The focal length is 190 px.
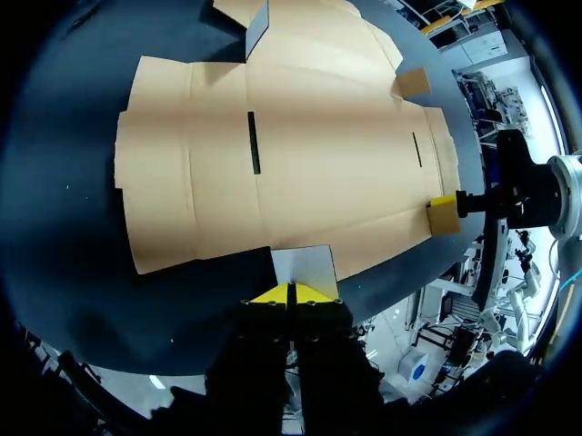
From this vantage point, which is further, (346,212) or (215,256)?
(346,212)

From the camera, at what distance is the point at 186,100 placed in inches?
3.83

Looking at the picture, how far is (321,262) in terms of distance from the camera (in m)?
0.116

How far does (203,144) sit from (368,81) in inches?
6.95

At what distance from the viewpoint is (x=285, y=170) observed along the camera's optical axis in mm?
124

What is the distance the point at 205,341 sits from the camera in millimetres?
103

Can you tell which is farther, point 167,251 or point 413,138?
point 413,138

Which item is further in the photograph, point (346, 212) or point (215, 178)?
point (346, 212)

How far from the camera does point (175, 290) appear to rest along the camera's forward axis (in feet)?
0.320

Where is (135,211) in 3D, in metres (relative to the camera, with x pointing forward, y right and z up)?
(0.089, -0.095, 0.001)

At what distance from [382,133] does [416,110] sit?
104 mm

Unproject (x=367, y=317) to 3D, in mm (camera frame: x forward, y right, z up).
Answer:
(159, 74, -103)

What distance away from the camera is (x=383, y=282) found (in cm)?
16.3

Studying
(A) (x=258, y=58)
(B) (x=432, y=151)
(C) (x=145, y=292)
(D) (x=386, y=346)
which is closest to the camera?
(C) (x=145, y=292)

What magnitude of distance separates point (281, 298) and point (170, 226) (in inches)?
2.99

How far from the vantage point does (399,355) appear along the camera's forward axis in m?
1.425

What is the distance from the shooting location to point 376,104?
0.523ft

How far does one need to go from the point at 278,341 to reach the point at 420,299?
184.9cm

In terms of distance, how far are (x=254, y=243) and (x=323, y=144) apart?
8.6 centimetres

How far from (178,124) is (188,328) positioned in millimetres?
134

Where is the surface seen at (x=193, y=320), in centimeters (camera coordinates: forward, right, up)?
(10.1, -6.6, -7.1)

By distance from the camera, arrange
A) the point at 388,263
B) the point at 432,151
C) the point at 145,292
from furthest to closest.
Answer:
the point at 432,151 → the point at 388,263 → the point at 145,292

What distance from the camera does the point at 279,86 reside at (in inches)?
4.77
